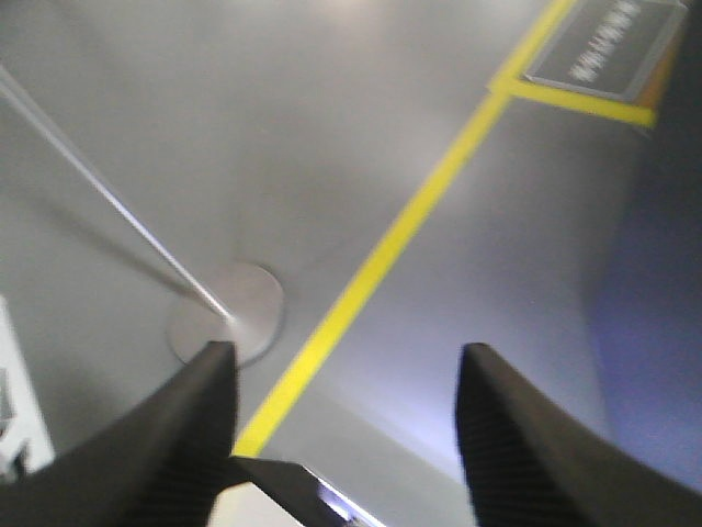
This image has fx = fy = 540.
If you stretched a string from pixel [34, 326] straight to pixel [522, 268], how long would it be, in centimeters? 121.4cm
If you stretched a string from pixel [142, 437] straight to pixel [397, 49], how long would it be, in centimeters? 173.4cm
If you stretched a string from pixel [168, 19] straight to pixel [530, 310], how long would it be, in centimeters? 178.4cm
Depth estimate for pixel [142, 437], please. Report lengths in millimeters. 94mm
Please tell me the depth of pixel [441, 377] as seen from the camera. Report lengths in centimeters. 110.8cm
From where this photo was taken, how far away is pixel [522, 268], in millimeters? 1192mm
